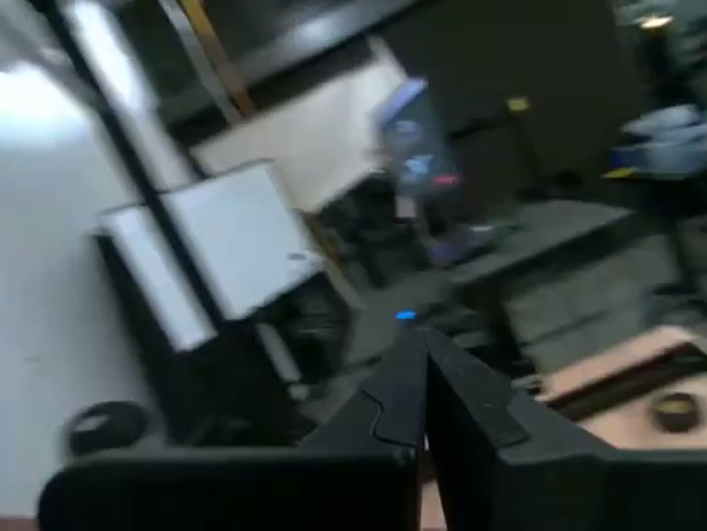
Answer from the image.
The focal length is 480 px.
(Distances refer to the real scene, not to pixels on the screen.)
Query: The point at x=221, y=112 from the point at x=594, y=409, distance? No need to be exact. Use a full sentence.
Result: The actual distance between the point at x=221, y=112 and the point at x=594, y=409 is close to 274 centimeters.
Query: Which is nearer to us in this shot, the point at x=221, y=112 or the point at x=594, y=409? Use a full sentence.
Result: When the point at x=221, y=112 and the point at x=594, y=409 are compared by distance to the camera, the closer is the point at x=594, y=409.
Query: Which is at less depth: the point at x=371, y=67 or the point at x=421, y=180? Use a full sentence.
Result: In the depth comparison of the point at x=371, y=67 and the point at x=421, y=180, the closer one is the point at x=421, y=180.
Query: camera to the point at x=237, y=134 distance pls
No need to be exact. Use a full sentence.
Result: The picture puts the point at x=237, y=134 at a depth of 300 centimeters.
